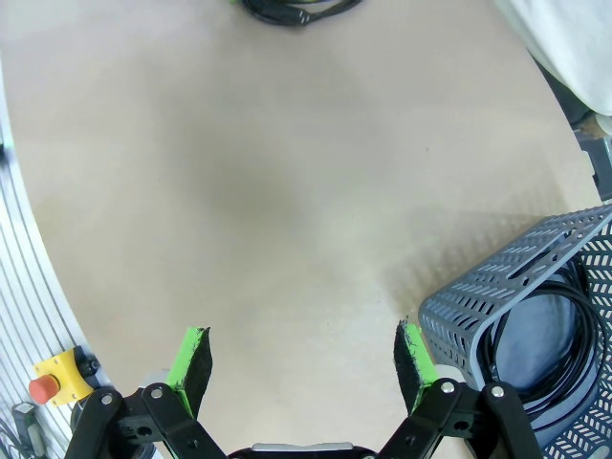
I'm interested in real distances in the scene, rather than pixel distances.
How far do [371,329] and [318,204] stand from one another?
0.124 metres

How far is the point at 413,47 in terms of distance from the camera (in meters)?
0.311

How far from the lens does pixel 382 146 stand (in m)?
0.309

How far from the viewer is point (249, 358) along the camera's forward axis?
0.303 metres

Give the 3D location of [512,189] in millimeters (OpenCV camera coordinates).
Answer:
(215, -49, 314)

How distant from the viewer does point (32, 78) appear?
295 millimetres

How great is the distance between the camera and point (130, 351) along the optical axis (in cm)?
29.9

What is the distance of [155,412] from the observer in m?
0.080

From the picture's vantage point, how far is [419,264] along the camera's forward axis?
0.310 meters

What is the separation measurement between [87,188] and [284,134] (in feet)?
0.674

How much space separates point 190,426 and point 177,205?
0.255 metres

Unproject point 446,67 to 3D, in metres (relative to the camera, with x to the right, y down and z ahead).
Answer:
(0.147, -0.178, 0.312)

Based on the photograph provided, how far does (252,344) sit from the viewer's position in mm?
304

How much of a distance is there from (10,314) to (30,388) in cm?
17.9

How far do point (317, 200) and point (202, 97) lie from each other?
0.149 meters

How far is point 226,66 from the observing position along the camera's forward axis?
30.4cm

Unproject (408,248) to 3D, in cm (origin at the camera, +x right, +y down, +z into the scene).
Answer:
(9.5, 1.0, 30.9)

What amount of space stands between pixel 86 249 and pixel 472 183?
1.279 feet
